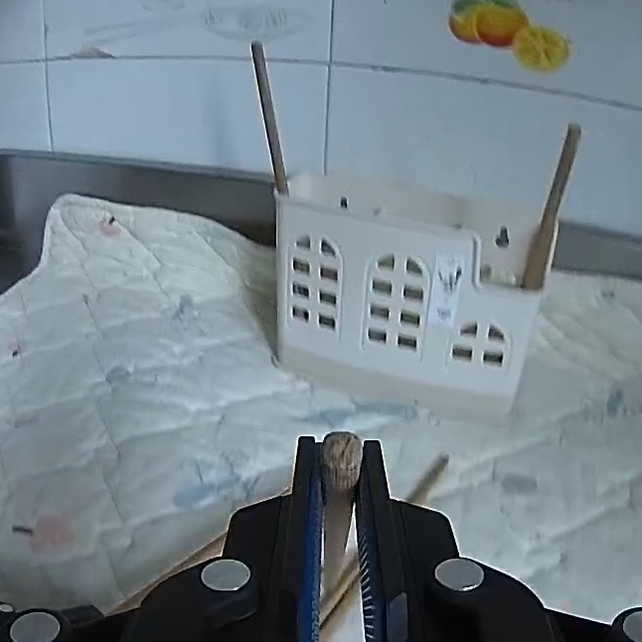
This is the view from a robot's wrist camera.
Which way must the white house-shaped utensil holder @ 402,288 move to reach the quilted cloth @ 134,385, left or right?
Options: left | right
Answer: left
In this gripper camera view, is the white house-shaped utensil holder @ 402,288 narrow enough to fit between fingers that open to 14 centimetres?
Options: No | Yes
Answer: No
Relative to where the white house-shaped utensil holder @ 402,288 is in the frame, is the quilted cloth @ 134,385 up or down?
Options: down | up
Answer: down
